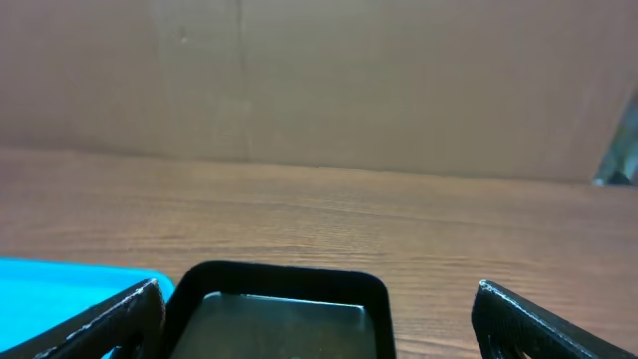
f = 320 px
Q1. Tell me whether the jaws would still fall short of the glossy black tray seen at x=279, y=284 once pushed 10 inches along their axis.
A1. Nope

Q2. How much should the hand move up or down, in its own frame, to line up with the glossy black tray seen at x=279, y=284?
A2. 6.1 inches down

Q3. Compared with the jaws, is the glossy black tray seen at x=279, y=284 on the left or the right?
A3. Left

